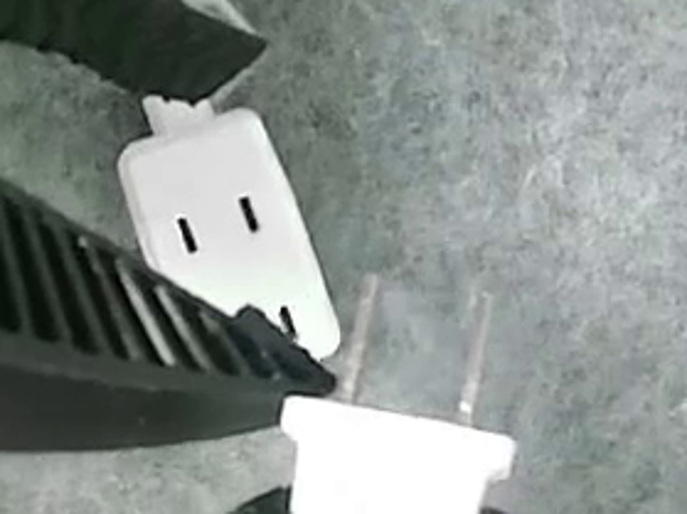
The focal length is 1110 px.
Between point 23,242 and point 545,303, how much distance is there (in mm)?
163

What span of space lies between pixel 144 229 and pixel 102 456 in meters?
0.06

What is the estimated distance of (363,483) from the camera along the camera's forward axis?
112mm

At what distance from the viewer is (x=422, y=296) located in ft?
0.78

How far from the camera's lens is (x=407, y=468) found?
0.11 metres

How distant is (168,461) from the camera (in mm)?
241

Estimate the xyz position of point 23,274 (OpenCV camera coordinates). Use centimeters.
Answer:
(-2.5, 0.2, 9.2)

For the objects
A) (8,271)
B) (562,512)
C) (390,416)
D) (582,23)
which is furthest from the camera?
(562,512)

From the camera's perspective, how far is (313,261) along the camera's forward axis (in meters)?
0.21

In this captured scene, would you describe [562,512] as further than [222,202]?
Yes

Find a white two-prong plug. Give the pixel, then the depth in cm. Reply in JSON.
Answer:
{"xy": [382, 495], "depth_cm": 11.2}

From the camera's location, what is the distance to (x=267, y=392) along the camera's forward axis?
111mm

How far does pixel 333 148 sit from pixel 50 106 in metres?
0.06

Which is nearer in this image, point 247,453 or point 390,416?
point 390,416

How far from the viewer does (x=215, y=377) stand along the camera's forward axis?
0.338 ft

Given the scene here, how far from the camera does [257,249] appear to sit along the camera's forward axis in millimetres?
211

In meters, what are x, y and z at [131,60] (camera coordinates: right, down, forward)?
(-0.026, -0.024, 0.143)

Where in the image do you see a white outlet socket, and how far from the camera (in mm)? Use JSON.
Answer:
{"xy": [215, 212], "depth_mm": 210}
